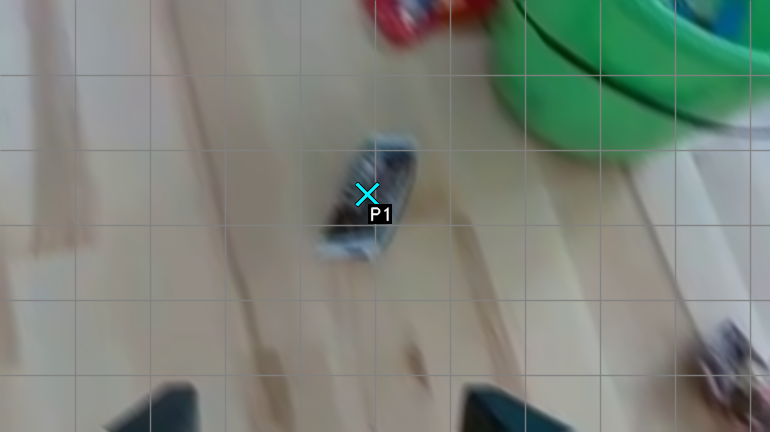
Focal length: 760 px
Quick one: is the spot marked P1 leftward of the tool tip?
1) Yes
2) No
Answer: 2
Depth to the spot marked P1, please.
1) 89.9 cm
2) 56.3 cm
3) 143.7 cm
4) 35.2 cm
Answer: 4
